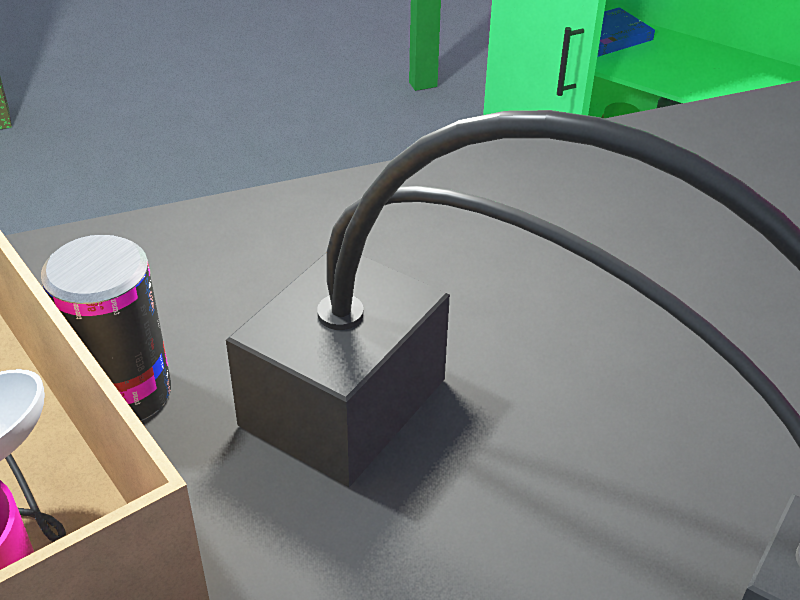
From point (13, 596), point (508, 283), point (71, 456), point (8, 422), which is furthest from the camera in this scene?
point (508, 283)

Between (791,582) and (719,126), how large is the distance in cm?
57.2

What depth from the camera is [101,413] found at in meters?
0.612

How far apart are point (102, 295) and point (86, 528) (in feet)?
0.570

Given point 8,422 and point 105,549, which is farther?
point 8,422

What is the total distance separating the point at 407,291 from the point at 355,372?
82 mm

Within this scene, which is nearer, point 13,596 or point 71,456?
point 13,596

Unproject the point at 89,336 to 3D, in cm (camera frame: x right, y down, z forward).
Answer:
(-19.6, 2.3, 65.5)

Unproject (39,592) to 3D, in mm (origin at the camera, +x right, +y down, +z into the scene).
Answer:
(-176, 143, 509)

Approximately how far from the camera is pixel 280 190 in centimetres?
92.4

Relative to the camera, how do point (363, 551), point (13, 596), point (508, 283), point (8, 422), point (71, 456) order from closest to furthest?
point (13, 596) < point (8, 422) < point (363, 551) < point (71, 456) < point (508, 283)

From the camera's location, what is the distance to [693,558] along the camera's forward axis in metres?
0.644

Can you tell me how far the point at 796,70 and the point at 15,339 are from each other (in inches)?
64.00

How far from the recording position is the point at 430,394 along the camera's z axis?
73.9 cm

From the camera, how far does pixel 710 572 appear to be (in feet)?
2.088

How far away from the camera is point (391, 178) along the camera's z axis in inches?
21.41

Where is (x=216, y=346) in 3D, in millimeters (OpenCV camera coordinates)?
(-137, 35, 777)

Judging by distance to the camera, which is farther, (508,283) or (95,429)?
(508,283)

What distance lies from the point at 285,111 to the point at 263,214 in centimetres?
189.6

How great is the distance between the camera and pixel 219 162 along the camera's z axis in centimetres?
255.8

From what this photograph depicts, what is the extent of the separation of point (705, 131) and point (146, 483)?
66.3 centimetres

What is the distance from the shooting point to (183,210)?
2.955 ft

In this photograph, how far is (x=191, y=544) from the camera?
0.563 m
